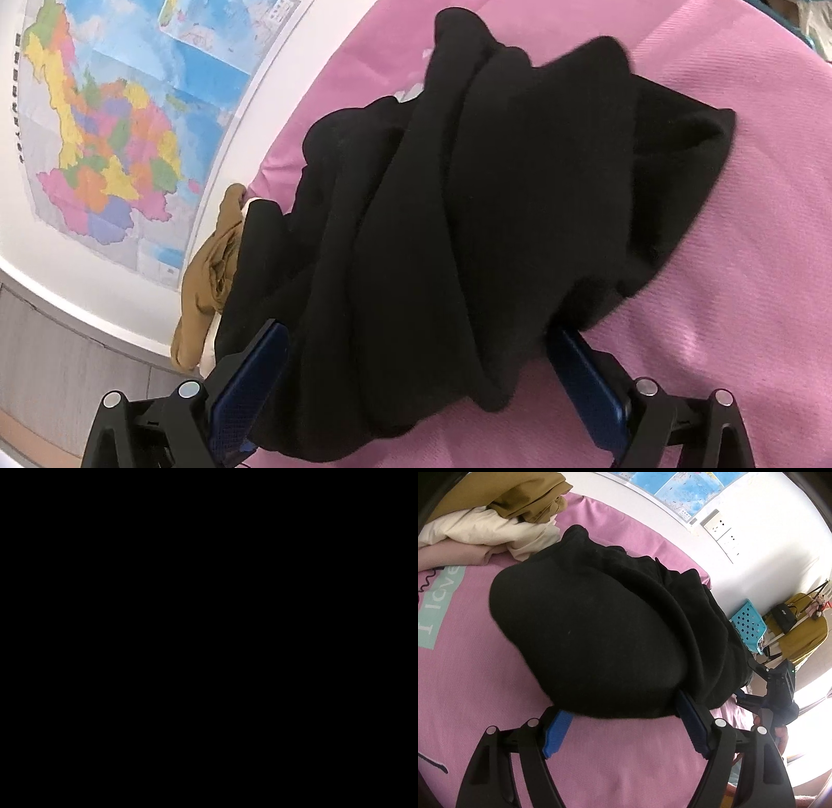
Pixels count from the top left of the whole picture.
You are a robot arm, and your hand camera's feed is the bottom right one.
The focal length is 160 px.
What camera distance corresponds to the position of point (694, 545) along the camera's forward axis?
0.405 meters

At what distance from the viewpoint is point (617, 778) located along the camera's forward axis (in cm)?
9.9

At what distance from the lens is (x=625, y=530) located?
0.327 metres

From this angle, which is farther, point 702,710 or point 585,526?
point 585,526

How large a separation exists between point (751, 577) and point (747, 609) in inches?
8.10

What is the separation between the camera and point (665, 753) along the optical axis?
5.40 inches

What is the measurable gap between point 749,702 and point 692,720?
12.31 inches

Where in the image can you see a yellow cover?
(801, 632)

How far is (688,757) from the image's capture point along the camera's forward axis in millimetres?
151

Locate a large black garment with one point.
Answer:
(604, 637)

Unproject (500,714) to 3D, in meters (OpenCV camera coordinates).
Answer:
(-0.085, 0.045, 0.076)

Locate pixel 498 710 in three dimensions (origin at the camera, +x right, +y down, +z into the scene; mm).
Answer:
(-87, 43, 76)

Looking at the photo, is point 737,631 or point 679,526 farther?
point 737,631

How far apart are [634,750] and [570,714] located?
71mm

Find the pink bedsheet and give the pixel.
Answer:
(482, 704)

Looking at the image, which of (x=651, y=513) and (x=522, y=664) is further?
(x=651, y=513)

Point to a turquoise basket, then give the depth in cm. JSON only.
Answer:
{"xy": [749, 625], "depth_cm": 66.3}

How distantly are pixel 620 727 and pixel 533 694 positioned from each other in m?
0.077

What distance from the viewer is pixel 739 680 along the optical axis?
7.12 inches

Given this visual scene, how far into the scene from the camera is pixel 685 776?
0.133 metres

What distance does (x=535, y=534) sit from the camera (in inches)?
4.84
